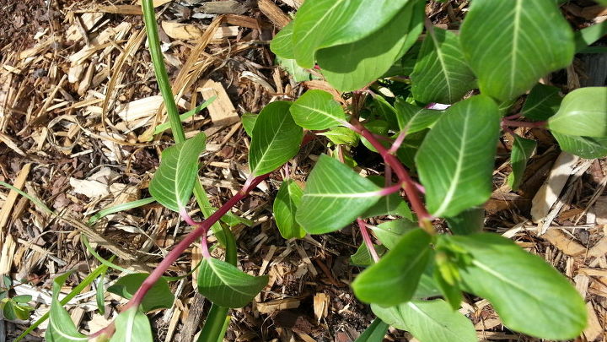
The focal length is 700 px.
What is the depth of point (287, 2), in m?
0.60
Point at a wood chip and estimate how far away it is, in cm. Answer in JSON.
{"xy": [553, 186], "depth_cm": 54.6}
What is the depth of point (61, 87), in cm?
65.7
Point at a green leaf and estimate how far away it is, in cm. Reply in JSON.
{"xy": [522, 287], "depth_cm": 31.3}
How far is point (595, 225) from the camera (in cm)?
54.7
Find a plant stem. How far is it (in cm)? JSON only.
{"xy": [189, 240], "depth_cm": 43.0}
